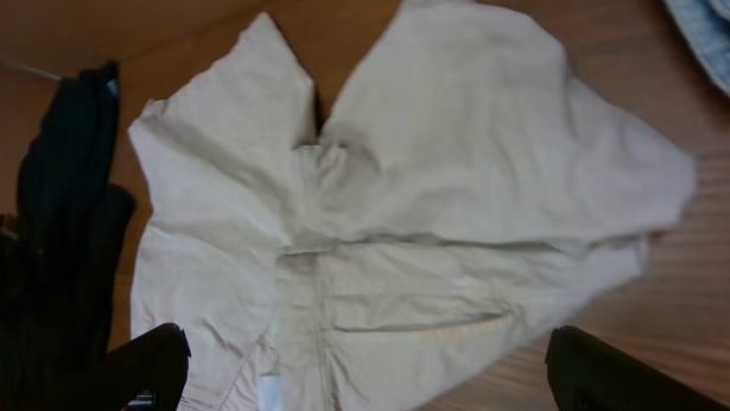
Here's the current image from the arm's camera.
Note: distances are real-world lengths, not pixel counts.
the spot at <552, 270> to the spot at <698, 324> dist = 9 centimeters
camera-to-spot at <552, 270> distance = 27 centimeters
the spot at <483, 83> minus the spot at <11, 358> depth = -27 centimeters
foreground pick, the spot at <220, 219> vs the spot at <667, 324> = the spot at <667, 324>
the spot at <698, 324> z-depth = 24 centimeters
